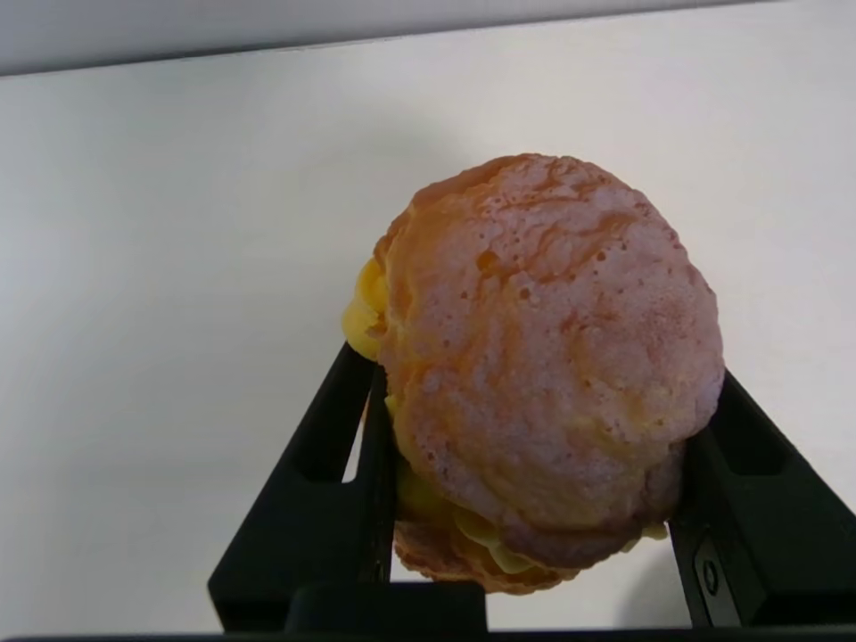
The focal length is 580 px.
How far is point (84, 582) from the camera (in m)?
0.22
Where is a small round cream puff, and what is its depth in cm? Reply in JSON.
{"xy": [541, 357], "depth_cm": 8.7}
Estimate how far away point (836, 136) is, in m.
0.19
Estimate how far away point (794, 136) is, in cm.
19.5
